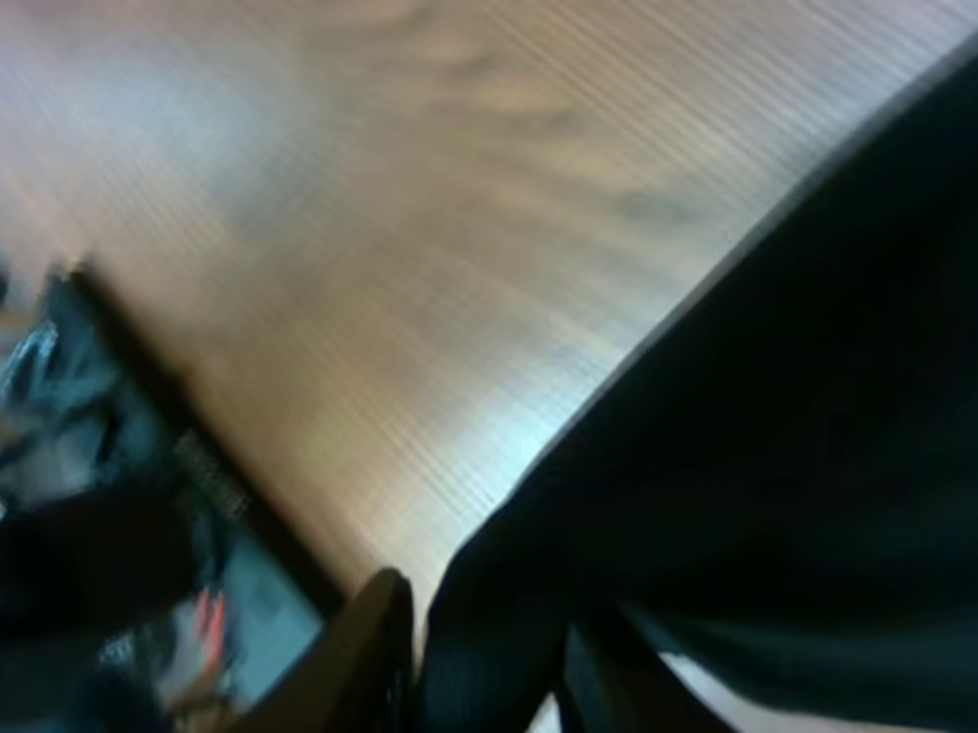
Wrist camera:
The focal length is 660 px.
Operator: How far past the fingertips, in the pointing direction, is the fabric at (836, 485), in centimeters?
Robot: Around 7.5cm forward.
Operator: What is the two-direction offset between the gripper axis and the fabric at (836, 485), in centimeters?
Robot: Shift 9.5cm to the right and 3.1cm down.
